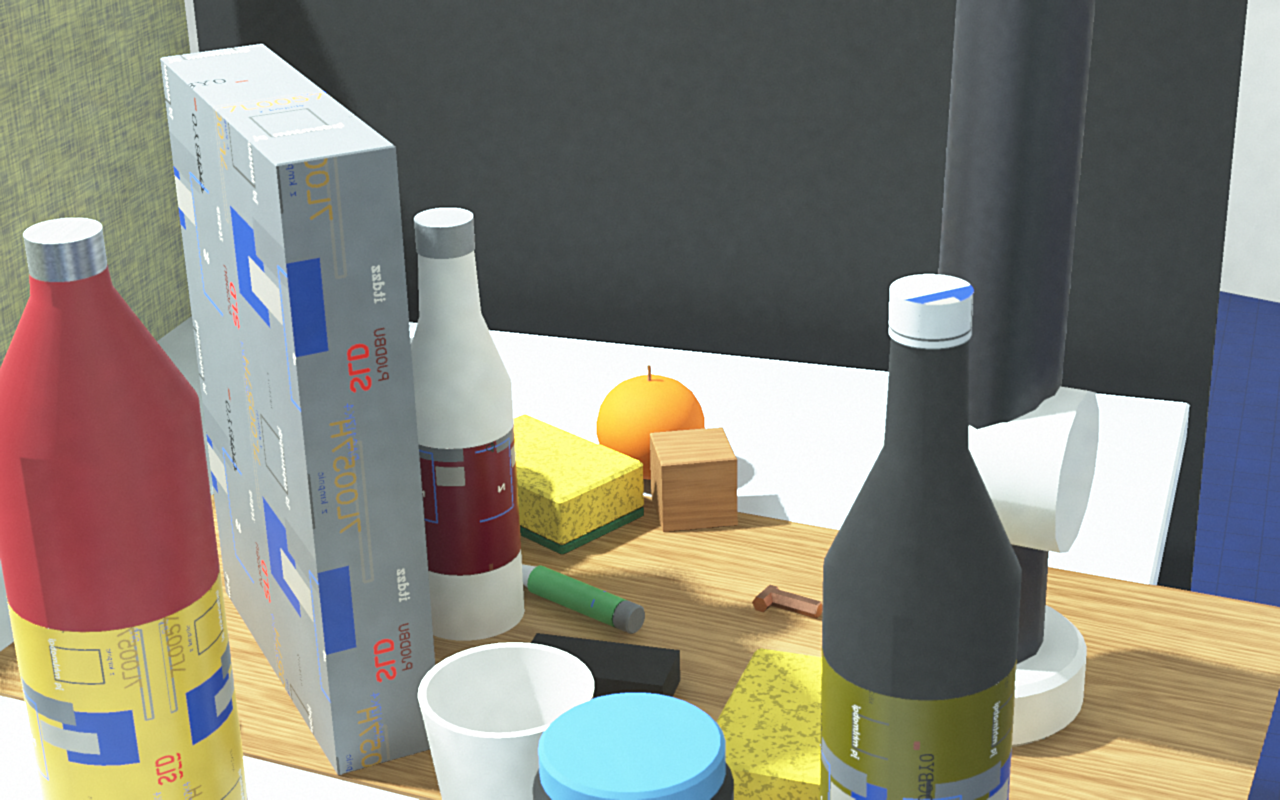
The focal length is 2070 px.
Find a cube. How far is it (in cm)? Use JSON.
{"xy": [694, 479], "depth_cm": 121.3}
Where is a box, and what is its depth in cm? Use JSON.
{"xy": [307, 391], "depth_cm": 92.1}
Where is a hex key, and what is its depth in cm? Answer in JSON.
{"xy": [787, 602], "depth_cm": 113.4}
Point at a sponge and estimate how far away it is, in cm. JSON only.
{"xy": [572, 486], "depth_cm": 120.2}
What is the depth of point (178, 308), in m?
1.55
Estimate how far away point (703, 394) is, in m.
1.41
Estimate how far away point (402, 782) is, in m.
1.00
